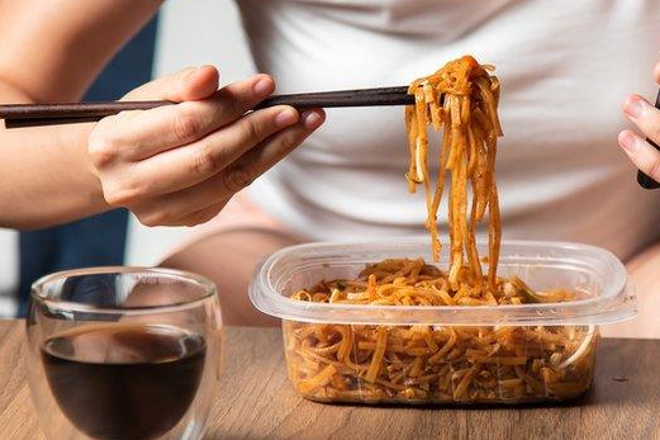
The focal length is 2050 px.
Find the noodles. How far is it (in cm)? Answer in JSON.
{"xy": [427, 284], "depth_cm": 100.9}
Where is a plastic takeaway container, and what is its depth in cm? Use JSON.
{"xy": [442, 330], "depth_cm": 96.5}
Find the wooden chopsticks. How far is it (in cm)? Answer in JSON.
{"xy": [120, 105], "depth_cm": 100.1}
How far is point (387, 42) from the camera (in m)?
1.27
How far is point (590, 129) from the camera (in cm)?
127.8
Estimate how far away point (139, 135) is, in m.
1.00
